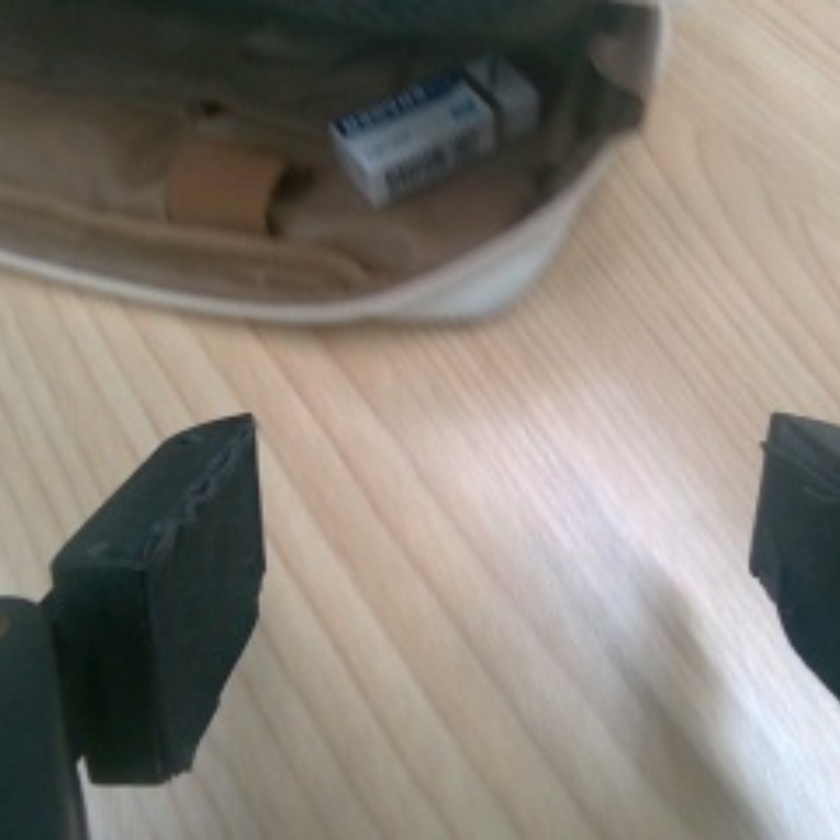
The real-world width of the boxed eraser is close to 0.8 inches.
